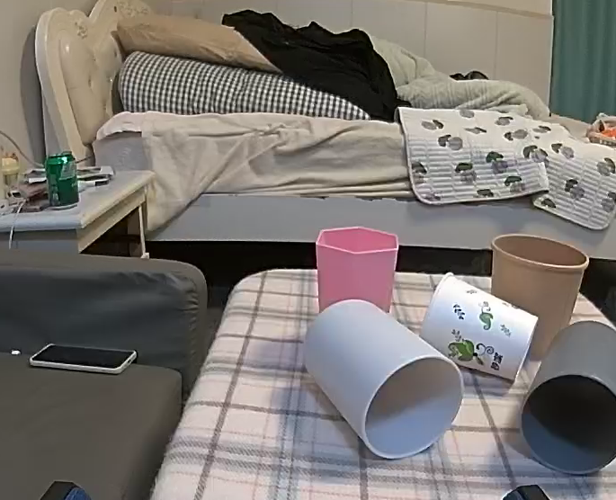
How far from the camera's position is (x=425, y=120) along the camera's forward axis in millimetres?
1573

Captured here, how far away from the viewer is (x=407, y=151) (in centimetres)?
151.5

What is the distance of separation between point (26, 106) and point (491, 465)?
154.9cm

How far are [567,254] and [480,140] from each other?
44.09 inches

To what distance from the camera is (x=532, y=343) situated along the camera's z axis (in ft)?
1.458

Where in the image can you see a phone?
(82, 358)

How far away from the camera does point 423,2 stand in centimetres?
276.4

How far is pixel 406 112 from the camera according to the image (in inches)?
62.58

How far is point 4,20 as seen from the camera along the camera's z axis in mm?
1249

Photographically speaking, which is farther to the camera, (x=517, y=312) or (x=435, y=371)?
(x=517, y=312)

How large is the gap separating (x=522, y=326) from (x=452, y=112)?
53.49 inches

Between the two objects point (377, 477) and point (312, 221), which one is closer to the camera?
point (377, 477)

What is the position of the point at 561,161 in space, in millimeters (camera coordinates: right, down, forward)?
(730, -278, 1482)

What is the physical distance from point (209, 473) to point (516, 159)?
1403mm

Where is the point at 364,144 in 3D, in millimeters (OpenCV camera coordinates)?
(157, -298, 1532)

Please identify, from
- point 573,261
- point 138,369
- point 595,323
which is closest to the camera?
point 595,323

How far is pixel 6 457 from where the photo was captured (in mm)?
572

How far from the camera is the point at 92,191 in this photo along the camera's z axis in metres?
1.212
